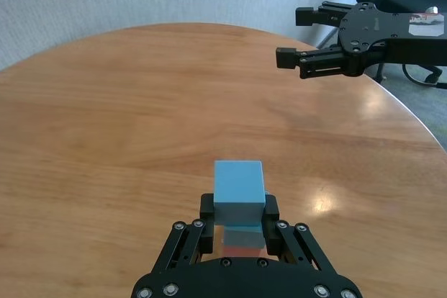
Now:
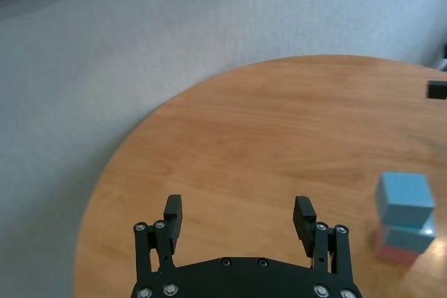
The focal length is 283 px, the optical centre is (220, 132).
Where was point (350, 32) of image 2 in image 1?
[231, 2]
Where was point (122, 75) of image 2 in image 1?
out of view
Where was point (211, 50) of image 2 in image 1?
[48, 11]
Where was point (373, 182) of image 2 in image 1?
hidden
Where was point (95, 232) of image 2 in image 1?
out of view
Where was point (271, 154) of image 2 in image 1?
[117, 141]
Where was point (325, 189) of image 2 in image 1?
[175, 180]
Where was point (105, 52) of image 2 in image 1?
out of view
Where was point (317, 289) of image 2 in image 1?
on the gripper
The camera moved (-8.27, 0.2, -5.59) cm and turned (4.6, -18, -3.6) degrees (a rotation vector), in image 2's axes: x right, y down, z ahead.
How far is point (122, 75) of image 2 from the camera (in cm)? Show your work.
Match in image 1: out of view, so can't triangulate
Depth by eye ~ 44.9 cm
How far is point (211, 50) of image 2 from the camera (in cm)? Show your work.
Match in image 1: (48, 11)
Lens distortion: small
Corrected for the turn = (48, 11) rotated by (-4.6, 18, 3.6) degrees = (162, 43)
Shift in x = 162 - 211 = -49 px
Pixels from centre = 162 - 220 = -58 px
Depth = (focal length * move right - pixels from centre * move ahead) / shift = (283 * (-8.27) - (-58) * (-5.59)) / (-49) = (-2340.41 - 324.22) / (-49) = -2664.63 / (-49) = 54.4 cm
